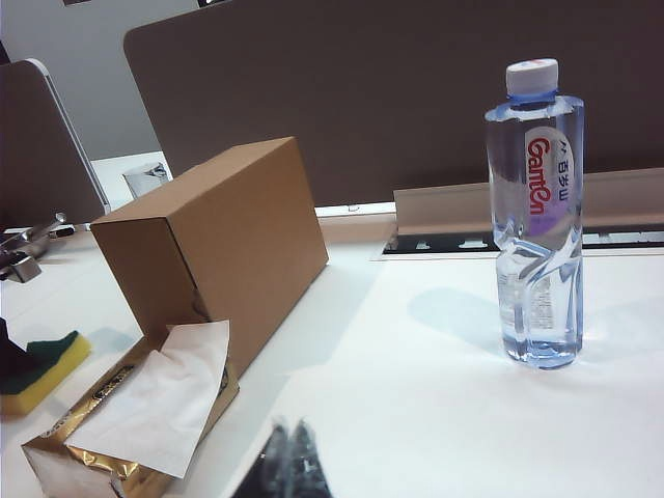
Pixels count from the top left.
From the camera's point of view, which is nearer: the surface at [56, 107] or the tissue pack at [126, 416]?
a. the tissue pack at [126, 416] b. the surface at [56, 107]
a.
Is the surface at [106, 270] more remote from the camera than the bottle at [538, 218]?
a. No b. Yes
b.
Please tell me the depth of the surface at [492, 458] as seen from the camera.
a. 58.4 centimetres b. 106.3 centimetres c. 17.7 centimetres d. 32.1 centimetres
d.
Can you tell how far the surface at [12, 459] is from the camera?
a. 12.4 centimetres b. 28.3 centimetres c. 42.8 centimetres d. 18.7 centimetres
c.
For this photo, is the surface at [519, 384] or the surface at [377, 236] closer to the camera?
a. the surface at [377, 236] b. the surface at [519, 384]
b.
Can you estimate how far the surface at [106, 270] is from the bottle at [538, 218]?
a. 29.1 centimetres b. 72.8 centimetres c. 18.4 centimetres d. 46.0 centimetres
b.
